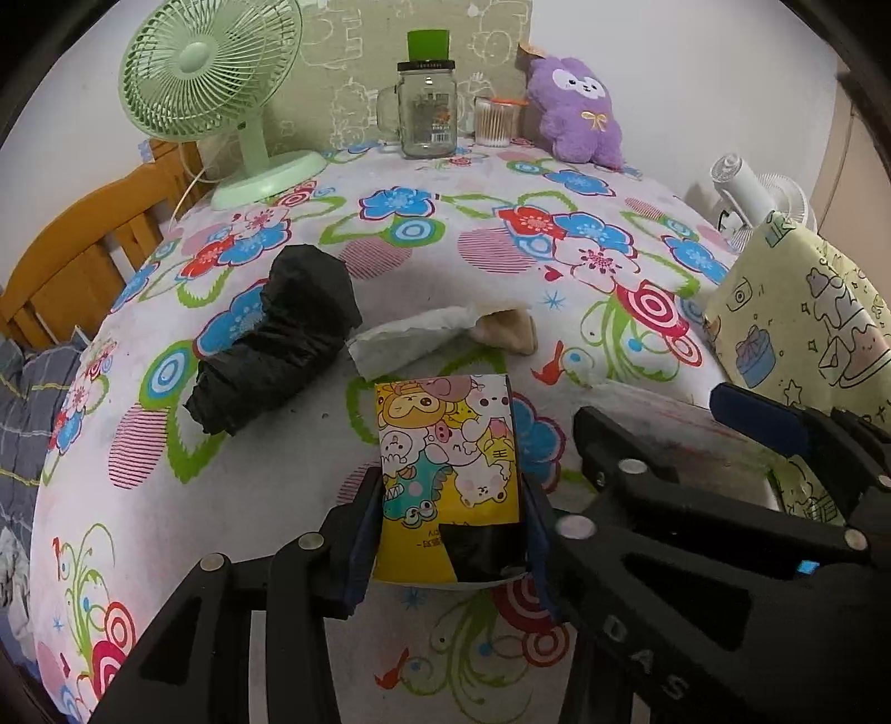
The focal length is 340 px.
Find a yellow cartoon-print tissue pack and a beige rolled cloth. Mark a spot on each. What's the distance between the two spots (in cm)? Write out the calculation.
Yellow cartoon-print tissue pack: at (445, 462), depth ≈ 10.4 cm
Beige rolled cloth: at (510, 331), depth ≈ 15.6 cm
Offset across the image ≈ 5.8 cm
Depth offset = 15.6 - 10.4 = 5.2 cm
Distance = sqrt(offset across the image^2 + depth offset^2) = sqrt(5.8^2 + 5.2^2) = 7.8 cm
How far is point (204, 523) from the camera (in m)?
0.112
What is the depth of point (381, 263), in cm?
21.3
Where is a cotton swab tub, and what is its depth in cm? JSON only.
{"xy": [493, 120], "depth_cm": 37.9}
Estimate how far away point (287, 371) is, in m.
0.135
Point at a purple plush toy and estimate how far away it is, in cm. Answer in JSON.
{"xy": [579, 112], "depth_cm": 33.4}
